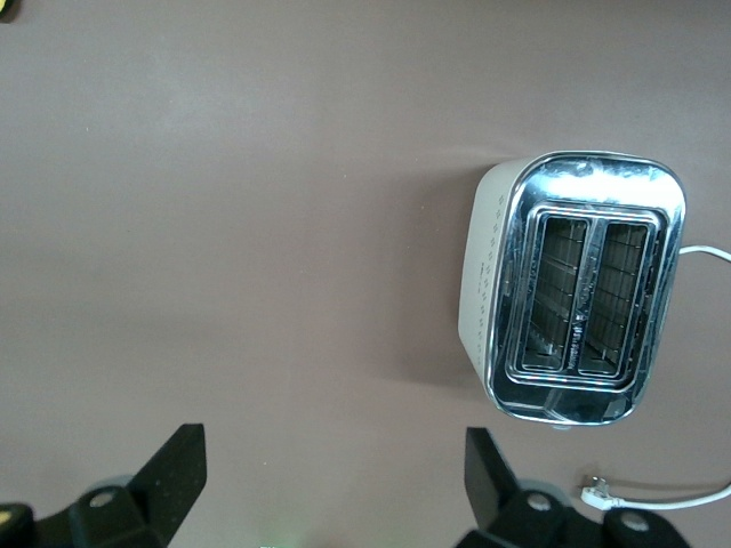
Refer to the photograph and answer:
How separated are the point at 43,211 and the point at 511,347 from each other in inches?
23.47

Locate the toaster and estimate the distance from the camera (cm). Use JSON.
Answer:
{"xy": [576, 284], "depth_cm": 39.0}

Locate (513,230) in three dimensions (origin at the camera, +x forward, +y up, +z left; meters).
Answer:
(0.380, 0.039, -0.125)

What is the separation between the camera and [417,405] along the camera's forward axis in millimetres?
608

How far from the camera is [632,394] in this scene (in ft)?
1.32

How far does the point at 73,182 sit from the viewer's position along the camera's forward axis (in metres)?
0.56

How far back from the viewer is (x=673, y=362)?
58.7 cm

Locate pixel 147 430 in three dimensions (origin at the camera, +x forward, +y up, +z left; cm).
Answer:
(62.4, -22.1, 31.4)

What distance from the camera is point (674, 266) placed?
0.38 metres

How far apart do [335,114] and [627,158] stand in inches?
12.80

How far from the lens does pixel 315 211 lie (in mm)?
562

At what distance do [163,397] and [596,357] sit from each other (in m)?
0.55

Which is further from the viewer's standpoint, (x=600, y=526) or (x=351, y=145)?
(x=351, y=145)

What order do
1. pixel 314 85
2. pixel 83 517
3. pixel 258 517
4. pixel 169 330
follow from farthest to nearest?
pixel 258 517 → pixel 169 330 → pixel 314 85 → pixel 83 517

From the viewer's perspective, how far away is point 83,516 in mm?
99

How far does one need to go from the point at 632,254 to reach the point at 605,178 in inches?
3.10

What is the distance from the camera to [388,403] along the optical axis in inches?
23.94

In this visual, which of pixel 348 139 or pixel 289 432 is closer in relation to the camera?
pixel 348 139
